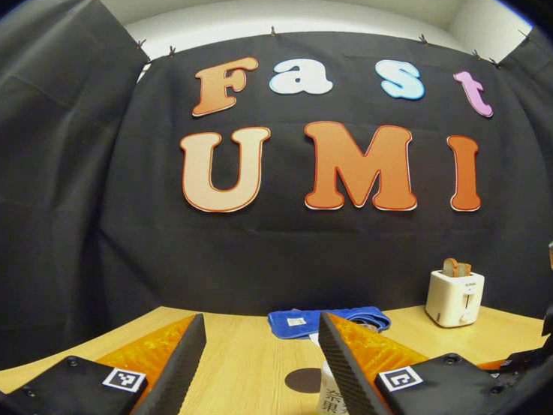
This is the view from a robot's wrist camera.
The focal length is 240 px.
Compared with pixel (136, 80), is the coaster at (304, 380) farther from the camera?
no

Roughly how far is the coaster at (304, 380) from pixel (136, 80) in the actual scene (mm)?
1429

What's the depth of pixel (274, 113) in this frame (mm)?
764

How far off is pixel (88, 83) from pixel (246, 115) (mm)?
674

